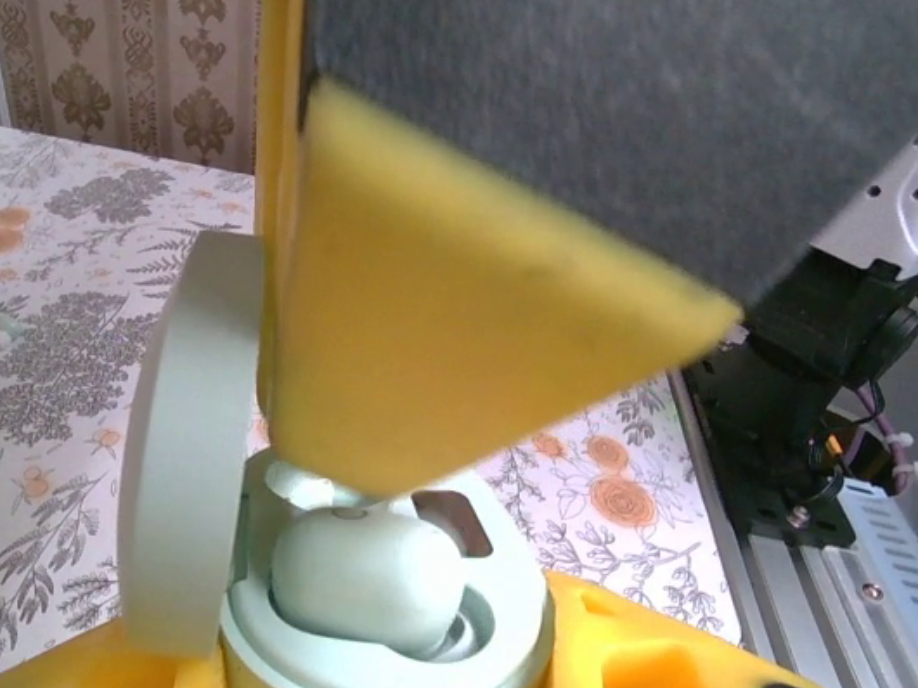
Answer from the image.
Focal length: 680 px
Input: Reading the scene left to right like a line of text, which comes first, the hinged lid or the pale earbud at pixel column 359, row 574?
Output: The hinged lid
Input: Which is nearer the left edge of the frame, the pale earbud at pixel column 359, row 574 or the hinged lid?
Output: The hinged lid
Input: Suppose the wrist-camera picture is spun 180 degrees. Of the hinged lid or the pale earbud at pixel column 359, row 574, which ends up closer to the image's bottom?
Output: The hinged lid
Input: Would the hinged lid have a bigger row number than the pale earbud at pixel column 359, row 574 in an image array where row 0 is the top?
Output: No
